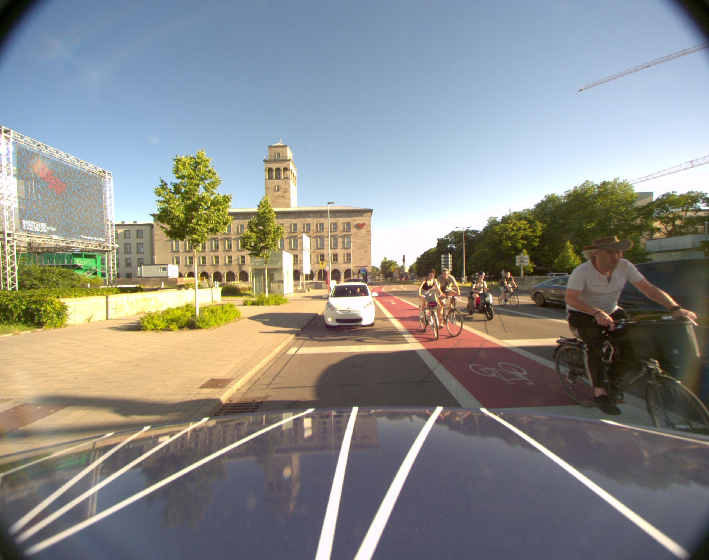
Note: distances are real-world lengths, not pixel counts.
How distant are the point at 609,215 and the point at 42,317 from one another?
91.2 meters

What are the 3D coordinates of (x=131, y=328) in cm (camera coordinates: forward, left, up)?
(856, 772, -156)

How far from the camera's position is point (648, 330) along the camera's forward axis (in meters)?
2.19

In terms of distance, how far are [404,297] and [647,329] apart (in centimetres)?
1804

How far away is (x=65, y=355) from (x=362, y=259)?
205ft

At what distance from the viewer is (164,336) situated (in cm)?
749

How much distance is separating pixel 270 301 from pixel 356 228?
181 ft

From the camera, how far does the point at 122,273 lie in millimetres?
70943

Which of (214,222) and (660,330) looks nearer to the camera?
(660,330)

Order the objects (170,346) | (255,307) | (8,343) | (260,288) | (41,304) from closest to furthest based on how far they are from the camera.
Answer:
(170,346)
(8,343)
(41,304)
(255,307)
(260,288)

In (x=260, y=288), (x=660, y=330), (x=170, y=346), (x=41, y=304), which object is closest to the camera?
(x=660, y=330)

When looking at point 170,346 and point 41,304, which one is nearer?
point 170,346

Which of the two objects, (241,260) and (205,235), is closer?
(205,235)

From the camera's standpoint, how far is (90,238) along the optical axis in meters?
15.1

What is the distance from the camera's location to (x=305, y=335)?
7818mm

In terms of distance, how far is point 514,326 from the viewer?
308 inches

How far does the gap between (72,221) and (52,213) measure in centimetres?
91

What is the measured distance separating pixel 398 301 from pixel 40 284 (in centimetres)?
2002

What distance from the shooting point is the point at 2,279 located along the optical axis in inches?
482

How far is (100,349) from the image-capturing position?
19.5 feet

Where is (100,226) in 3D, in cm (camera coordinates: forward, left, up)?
(1572, 1615, 356)

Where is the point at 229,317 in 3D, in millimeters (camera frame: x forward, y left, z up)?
(9068, 4594, -1268)

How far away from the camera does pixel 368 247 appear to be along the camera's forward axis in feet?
219
